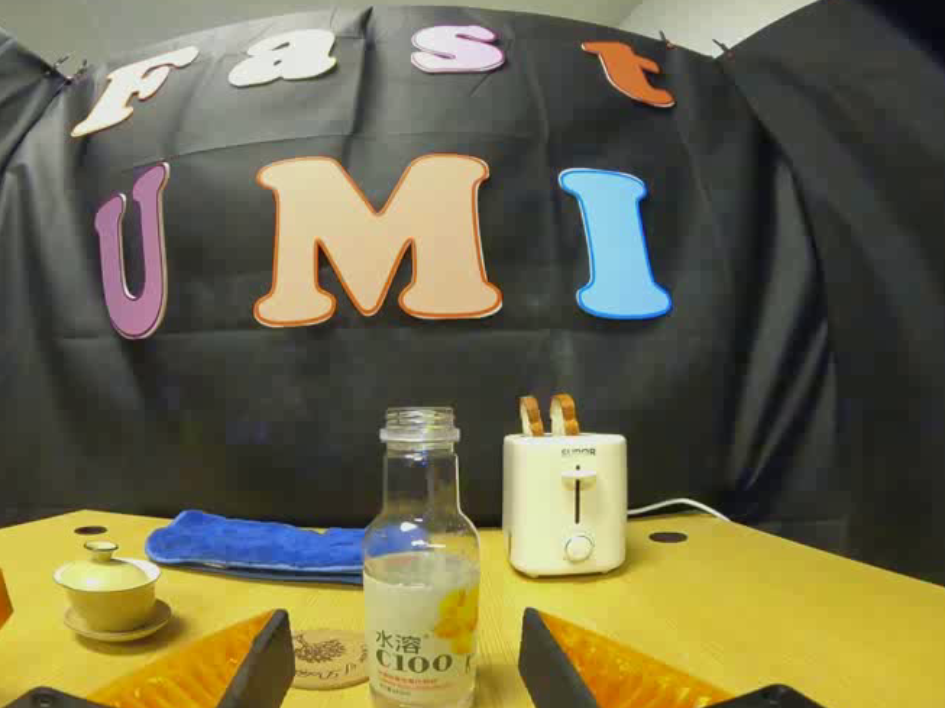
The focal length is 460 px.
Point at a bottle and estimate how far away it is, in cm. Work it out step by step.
Location: (421, 569)
Opposite edges: (363, 566), (479, 566)
Span in the image = 479 - 363 = 116 px
Physical span ≈ 6.6 cm
Distance = focal length · physical span / span in the image = 460 · 6.6 / 116 = 26.2 cm
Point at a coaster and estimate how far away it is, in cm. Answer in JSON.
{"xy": [330, 658], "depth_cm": 33.8}
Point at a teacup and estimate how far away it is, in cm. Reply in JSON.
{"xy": [110, 592], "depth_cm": 29.9}
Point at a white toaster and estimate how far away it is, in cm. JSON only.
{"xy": [565, 503], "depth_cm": 51.1}
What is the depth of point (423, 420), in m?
0.258
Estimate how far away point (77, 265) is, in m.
0.773
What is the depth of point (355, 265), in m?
0.744
